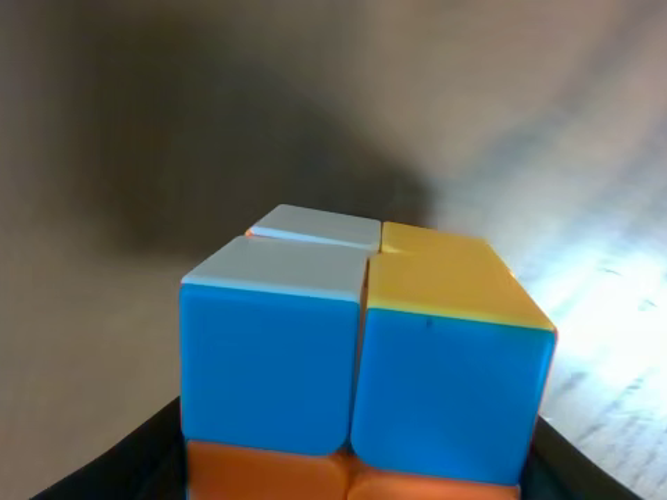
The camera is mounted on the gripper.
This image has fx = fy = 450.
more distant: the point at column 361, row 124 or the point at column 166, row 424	The point at column 361, row 124
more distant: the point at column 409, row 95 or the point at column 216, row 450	The point at column 409, row 95
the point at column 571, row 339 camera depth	12.9 centimeters
